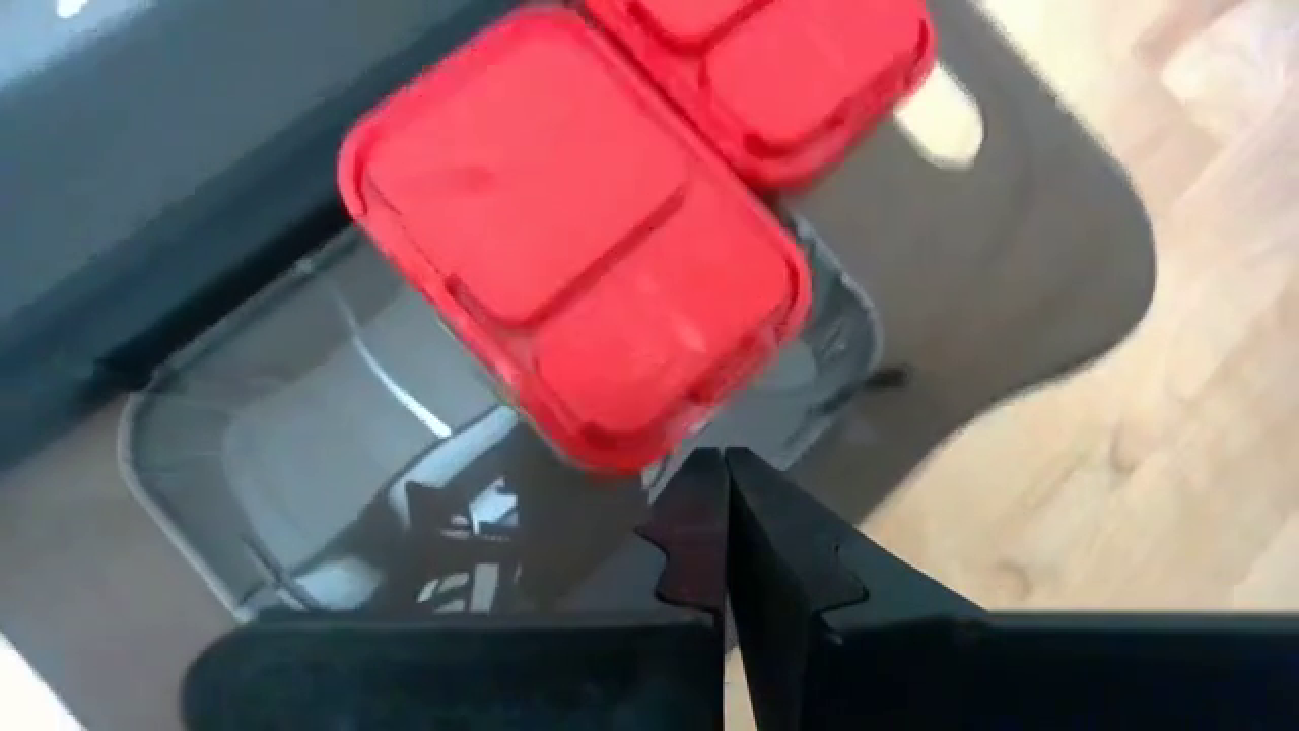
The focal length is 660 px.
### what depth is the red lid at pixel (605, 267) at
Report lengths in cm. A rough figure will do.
9 centimeters.

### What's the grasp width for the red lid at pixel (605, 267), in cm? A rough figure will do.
I'd estimate 6 centimeters.

